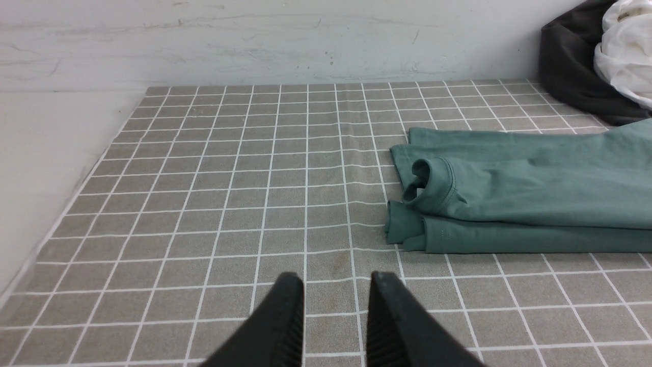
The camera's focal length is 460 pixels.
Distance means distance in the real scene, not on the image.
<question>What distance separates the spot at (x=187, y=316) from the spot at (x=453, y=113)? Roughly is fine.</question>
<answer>48 centimetres</answer>
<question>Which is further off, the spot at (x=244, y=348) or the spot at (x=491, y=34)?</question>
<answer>the spot at (x=491, y=34)</answer>
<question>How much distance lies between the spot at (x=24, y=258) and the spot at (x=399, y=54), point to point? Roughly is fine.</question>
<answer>58 centimetres</answer>
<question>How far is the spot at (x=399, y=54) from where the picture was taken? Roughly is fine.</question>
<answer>75 centimetres</answer>
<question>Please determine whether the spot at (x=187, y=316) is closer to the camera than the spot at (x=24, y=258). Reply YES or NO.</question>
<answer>YES</answer>
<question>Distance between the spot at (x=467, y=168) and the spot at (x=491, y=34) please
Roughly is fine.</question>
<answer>33 centimetres</answer>
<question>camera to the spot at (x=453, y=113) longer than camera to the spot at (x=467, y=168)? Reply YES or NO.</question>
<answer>YES</answer>
